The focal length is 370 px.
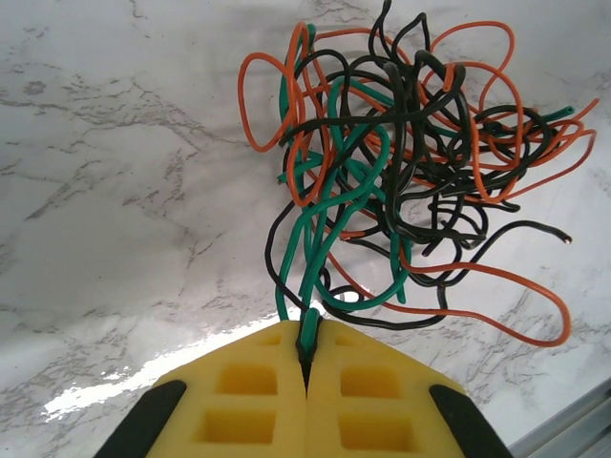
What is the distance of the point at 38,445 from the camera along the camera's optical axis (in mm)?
126

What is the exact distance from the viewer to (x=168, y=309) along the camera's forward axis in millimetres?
139

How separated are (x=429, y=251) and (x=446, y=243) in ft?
0.059

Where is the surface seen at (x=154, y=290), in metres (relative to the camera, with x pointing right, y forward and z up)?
(-0.055, 0.136, -0.023)

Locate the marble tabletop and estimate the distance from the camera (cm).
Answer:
[115, 191], 12.8 cm

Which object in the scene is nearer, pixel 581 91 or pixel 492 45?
pixel 492 45

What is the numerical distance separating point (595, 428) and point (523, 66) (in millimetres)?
264

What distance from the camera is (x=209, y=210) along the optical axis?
0.466 feet

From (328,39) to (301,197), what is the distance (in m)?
0.073

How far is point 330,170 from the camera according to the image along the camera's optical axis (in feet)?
0.413

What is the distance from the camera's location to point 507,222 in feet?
0.692

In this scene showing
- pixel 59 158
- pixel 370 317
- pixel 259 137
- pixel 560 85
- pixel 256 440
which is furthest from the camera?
pixel 560 85

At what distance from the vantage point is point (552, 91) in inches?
8.53

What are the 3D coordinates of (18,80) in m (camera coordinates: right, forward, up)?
(-0.088, 0.114, 0.046)

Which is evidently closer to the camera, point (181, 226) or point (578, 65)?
point (181, 226)

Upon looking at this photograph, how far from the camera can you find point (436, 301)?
0.193m

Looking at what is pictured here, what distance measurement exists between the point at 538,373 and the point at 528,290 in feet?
0.194

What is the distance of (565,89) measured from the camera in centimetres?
22.2
